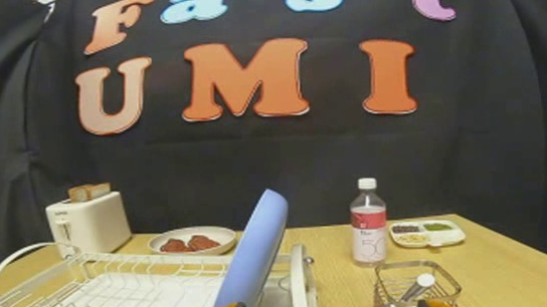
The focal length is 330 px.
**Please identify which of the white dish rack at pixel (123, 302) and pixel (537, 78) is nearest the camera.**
white dish rack at pixel (123, 302)

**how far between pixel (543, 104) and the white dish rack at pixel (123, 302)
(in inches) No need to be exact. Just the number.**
47

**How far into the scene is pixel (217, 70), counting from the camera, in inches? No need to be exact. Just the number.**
33

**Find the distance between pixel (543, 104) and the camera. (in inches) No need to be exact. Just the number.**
30

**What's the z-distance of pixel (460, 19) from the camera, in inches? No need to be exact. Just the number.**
32

